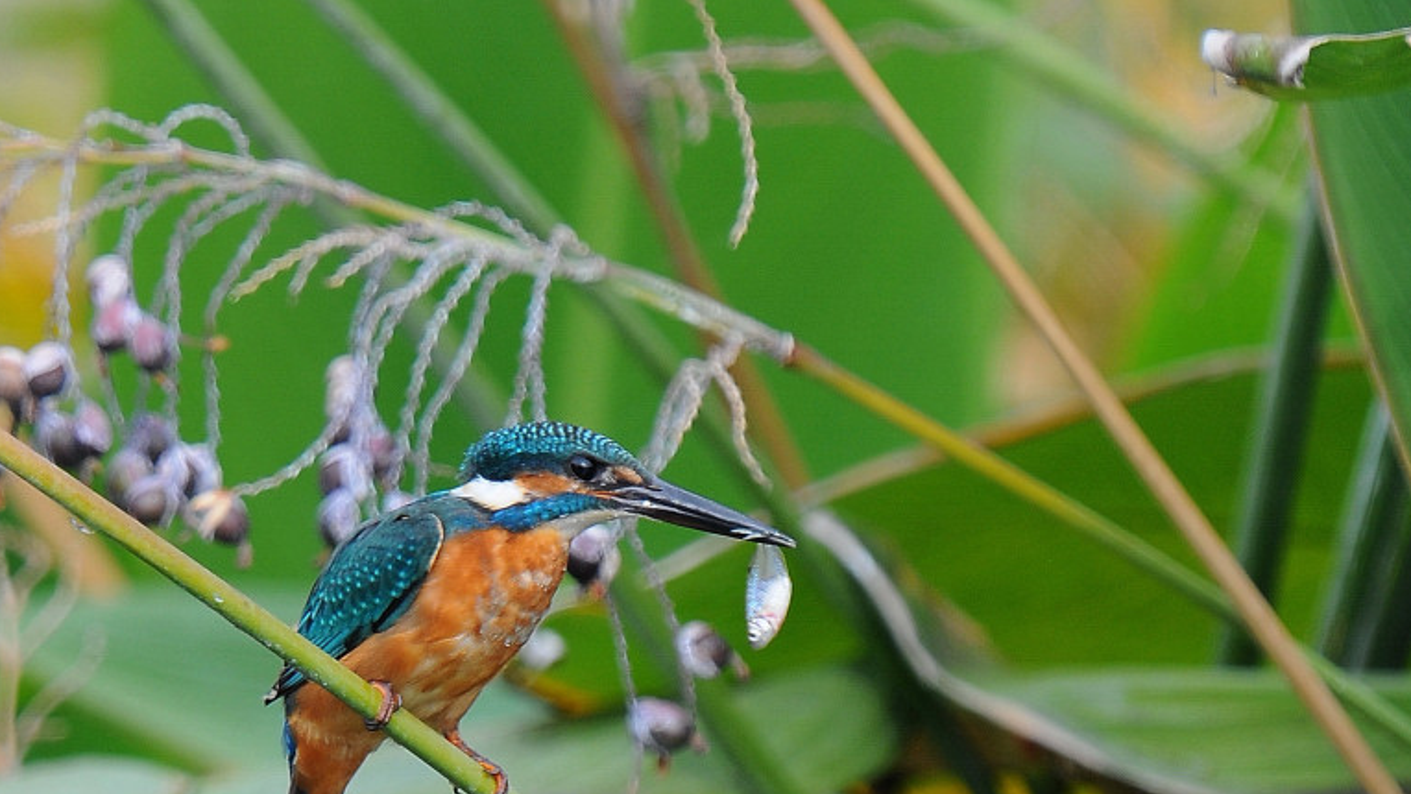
1. Does the kingfisher measure less than 10 centimetres from side to side? (yes/no)
Yes
2. The kingfisher and the green plant stem located at [891, 412]: which of them is farther from the lens? Answer in a sentence.
It's the green plant stem.
